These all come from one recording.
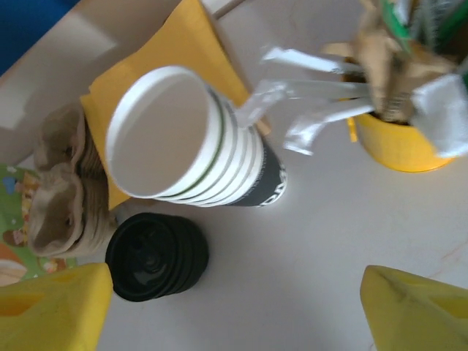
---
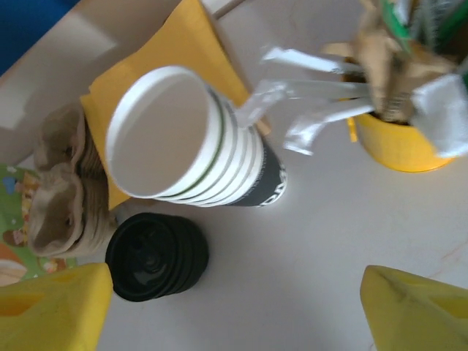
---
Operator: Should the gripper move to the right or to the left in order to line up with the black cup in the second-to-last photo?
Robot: left
